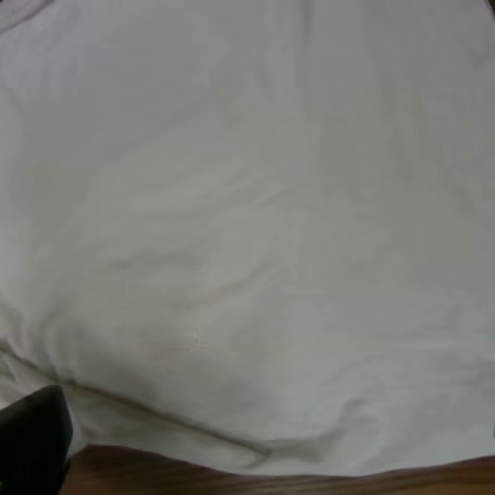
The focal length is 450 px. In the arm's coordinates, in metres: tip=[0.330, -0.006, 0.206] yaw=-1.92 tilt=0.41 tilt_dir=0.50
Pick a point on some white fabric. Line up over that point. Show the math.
White fabric: pixel (224, 222)
Where the gripper would land: (396, 249)
Gap right in the picture ≈ -0.129 m
Gap up in the picture ≈ 0.014 m
Picture right, in the arm's axes = (cos(yaw), sin(yaw)) = (cos(-1.92), sin(-1.92)) = (-0.342, -0.940)
Picture up, in the arm's axes = (-sin(yaw), cos(yaw)) = (0.940, -0.342)
Move = gap right · picture right + gap up · picture up = -0.129 · (-0.342, -0.940) + 0.014 · (0.940, -0.342) = (0.057, 0.116) m
Goal = tip + move = (0.330, -0.006) + (0.057, 0.116) = (0.387, 0.110) m
Length of the move = √(0.057² + 0.116²) = 0.129 m
Lined up to begin with (within 0.02 m)? 0.129 ≥ 0.02, so no
